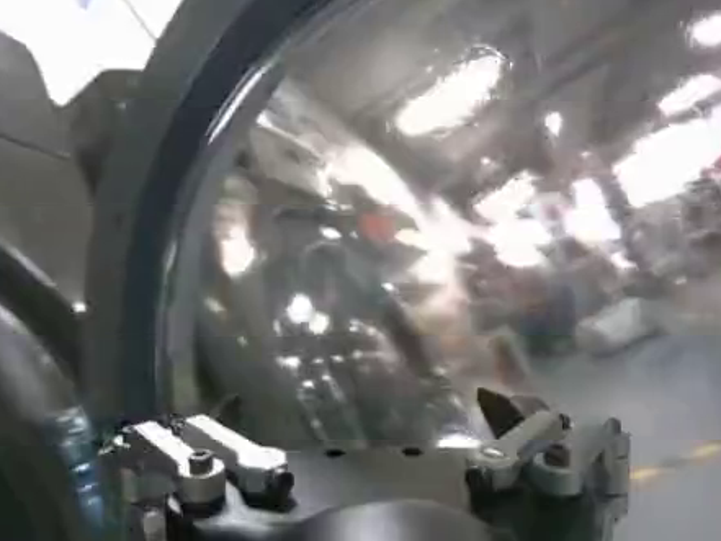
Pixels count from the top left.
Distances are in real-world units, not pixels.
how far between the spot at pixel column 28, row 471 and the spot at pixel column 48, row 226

~18.7 centimetres

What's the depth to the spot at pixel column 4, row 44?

The spot at pixel column 4, row 44 sits about 48.3 centimetres away.

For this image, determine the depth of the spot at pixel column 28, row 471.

Depth: 30.9 centimetres.

